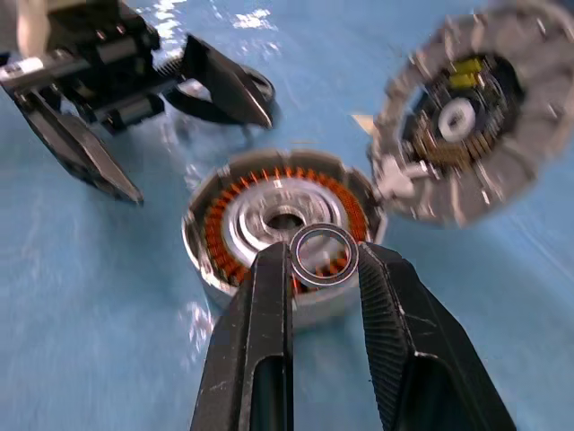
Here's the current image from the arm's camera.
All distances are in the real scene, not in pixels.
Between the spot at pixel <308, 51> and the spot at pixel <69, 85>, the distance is 23.7 cm.
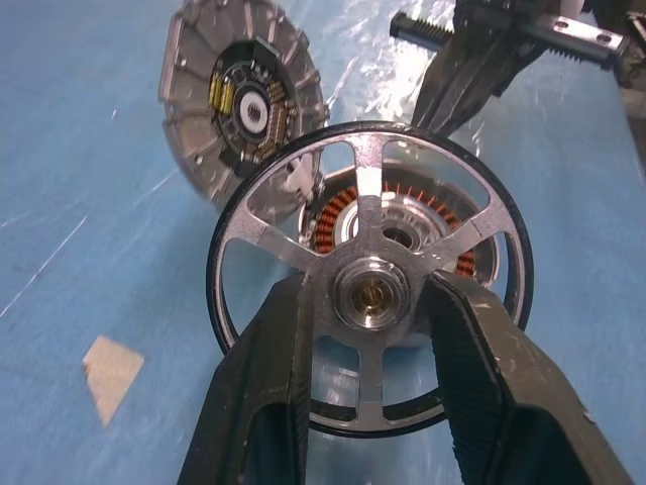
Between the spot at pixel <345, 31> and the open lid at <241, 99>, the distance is 24.6 cm.
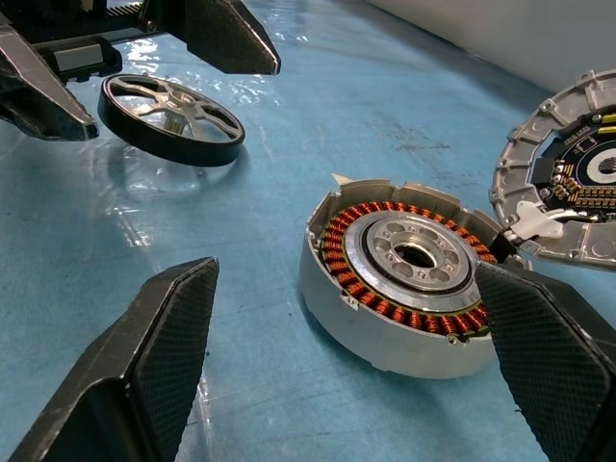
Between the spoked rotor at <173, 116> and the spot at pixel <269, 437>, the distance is 17.5 cm.
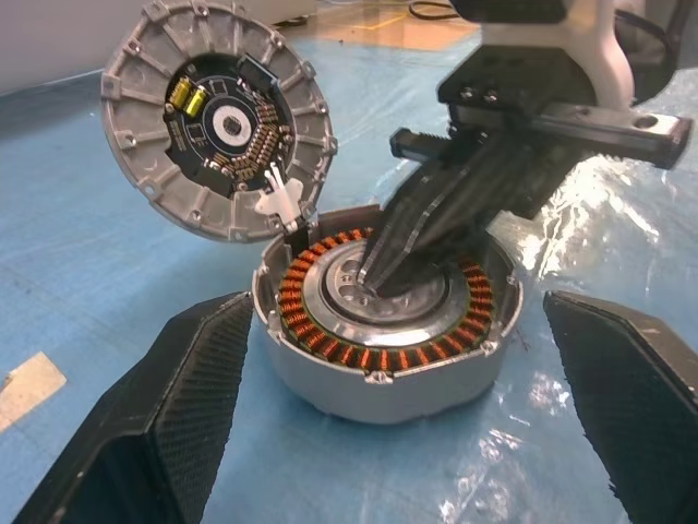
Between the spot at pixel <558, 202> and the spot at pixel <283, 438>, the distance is 20.8 cm.
